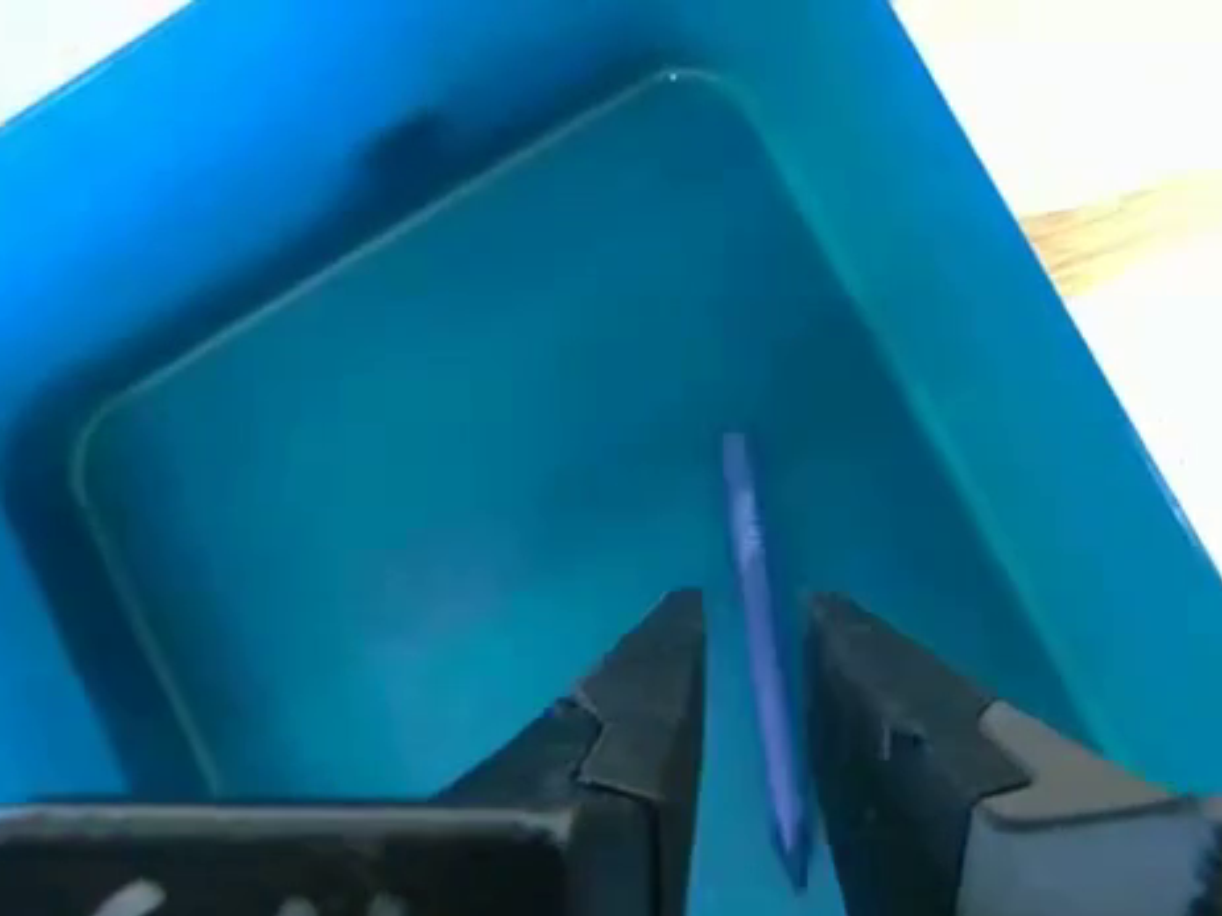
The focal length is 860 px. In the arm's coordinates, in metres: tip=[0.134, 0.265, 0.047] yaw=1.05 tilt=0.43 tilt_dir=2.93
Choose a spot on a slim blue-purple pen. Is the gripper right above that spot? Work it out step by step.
Slim blue-purple pen: at (756, 595)
Spot straight below the gripper: (781, 598)
Offset right in the picture ≈ -0.005 m
Offset up in the picture ≈ 0.001 m
Picture right, in the arm's axes = (cos(yaw), sin(yaw)) = (cos(1.05), sin(1.05)) = (0.498, 0.867)
Picture up, in the arm's axes = (-sin(yaw), cos(yaw)) = (-0.867, 0.498)
Move = offset right * picture right + offset up * picture up = -0.005 * (0.498, 0.867) + 0.001 * (-0.867, 0.498) = (-0.003, -0.004) m
Target = tip + move = (0.134, 0.265) + (-0.003, -0.004) = (0.131, 0.261) m
Distance to move = sqrt((-0.003)^2 + (-0.004)^2) = 0.005 m
Lined up (within 0.02 m)? 0.005 < 0.02, so yes
